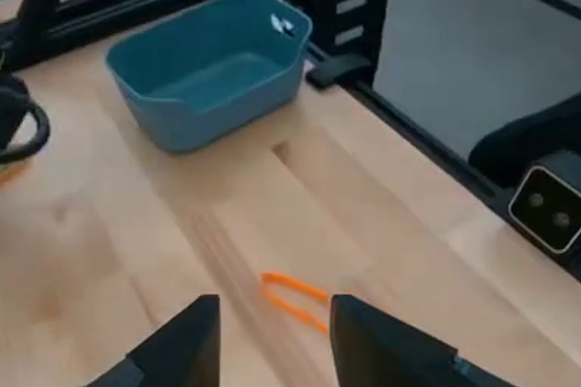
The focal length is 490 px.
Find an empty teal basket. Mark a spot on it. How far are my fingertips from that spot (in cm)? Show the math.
Where the fingertips would meet: at (280, 324), depth ≈ 11.0 cm
Empty teal basket: at (208, 64), depth ≈ 45.2 cm
Forward = object depth - fingertip depth = 45.2 - 11.0 = 34.2 cm
Right of the fingertips ≈ -3.4 cm
Down from the fingertips ≈ -17.9 cm
Total distance = √(forward² + right² + down²) = √(34.2² + (-3.4)² + (-17.9)²) = 38.8 cm
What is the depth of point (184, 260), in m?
0.328
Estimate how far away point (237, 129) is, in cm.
40.4
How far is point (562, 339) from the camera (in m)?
0.267
